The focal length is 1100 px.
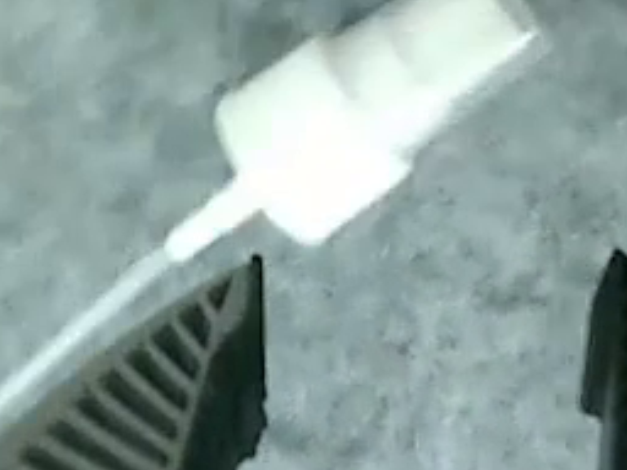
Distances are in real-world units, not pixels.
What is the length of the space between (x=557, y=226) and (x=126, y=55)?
70 mm

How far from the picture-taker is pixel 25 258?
176 millimetres

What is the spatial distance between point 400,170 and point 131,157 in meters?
0.040

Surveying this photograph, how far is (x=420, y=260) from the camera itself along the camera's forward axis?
0.173 metres

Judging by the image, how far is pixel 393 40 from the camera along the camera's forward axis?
152mm

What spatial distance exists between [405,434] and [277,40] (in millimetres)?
72

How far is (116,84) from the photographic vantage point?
0.162 m

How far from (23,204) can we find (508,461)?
91 millimetres

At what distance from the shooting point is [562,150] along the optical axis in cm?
16.3

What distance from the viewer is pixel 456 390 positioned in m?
0.184

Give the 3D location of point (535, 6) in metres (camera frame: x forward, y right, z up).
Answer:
(0.153, 0.031, 0.032)

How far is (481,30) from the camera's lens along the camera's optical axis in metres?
0.151

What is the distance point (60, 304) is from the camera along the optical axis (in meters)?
0.180

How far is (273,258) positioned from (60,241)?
0.033 m

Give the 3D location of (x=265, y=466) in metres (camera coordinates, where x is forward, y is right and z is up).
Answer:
(0.194, -0.008, -0.039)

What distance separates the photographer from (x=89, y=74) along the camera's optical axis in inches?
6.34

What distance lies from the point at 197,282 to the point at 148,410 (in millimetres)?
72

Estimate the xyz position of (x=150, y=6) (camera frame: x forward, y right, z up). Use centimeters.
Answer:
(15.6, -2.3, 3.2)
